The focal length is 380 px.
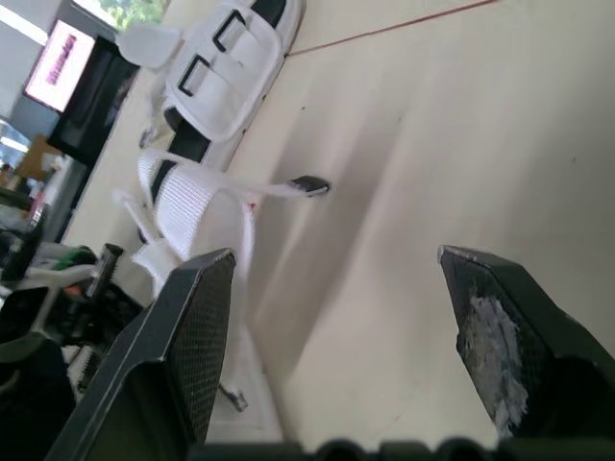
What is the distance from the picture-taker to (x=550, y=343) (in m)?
0.059

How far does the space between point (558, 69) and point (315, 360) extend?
156 millimetres

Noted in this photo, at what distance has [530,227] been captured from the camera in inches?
4.89

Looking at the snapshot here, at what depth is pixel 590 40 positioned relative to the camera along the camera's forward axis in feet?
0.438

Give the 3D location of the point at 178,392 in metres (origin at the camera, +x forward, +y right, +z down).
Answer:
(0.063, -0.022, 0.027)

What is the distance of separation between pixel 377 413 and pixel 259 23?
0.283 meters

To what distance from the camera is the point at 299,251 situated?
213 millimetres

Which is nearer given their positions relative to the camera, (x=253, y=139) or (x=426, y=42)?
(x=426, y=42)

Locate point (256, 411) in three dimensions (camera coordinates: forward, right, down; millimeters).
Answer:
(187, -27, 90)

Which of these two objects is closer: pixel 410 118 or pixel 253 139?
pixel 410 118

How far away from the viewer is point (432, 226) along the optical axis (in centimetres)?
15.4

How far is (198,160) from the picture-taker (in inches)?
12.27

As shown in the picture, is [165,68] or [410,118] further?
[165,68]

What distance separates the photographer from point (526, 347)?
6.3 cm

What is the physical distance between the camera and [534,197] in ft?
0.417

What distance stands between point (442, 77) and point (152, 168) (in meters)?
0.156

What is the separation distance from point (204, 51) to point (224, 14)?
32 millimetres

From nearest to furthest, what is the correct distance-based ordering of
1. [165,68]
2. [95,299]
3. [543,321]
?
1. [543,321]
2. [95,299]
3. [165,68]

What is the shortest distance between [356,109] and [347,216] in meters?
0.067

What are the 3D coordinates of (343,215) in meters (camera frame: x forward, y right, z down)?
(0.196, 0.018, -0.009)

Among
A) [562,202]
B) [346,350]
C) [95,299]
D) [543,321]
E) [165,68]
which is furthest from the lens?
[165,68]

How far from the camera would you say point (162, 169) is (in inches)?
8.13

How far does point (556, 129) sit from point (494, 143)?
0.83 inches
